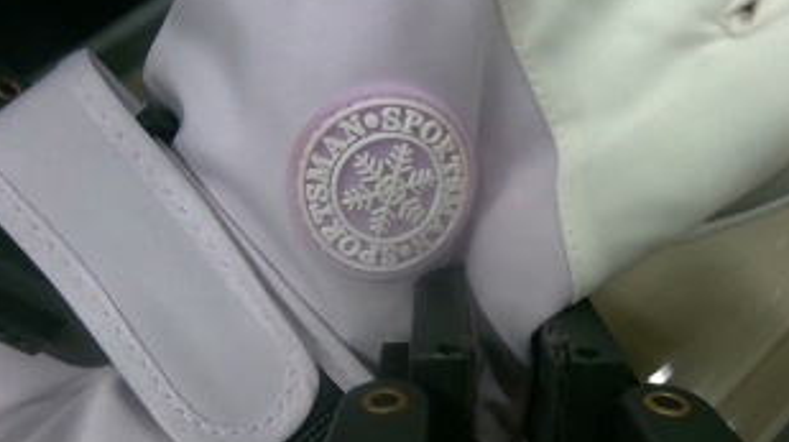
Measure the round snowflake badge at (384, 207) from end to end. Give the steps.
Physical span ≈ 2.5 cm
Edge pixels: (384, 95), (384, 272)
Span in the image = 272 - 95 = 177 px
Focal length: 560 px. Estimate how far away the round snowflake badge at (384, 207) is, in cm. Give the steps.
Depth = focal length * physical span / span in the image = 560 * 2.5 / 177 = 7.9 cm
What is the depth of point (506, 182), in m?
0.083
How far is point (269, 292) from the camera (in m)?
0.080
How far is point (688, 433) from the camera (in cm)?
6.4
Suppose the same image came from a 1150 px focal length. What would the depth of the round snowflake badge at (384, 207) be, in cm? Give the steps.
Depth = focal length * physical span / span in the image = 1150 * 2.5 / 177 = 16.2 cm
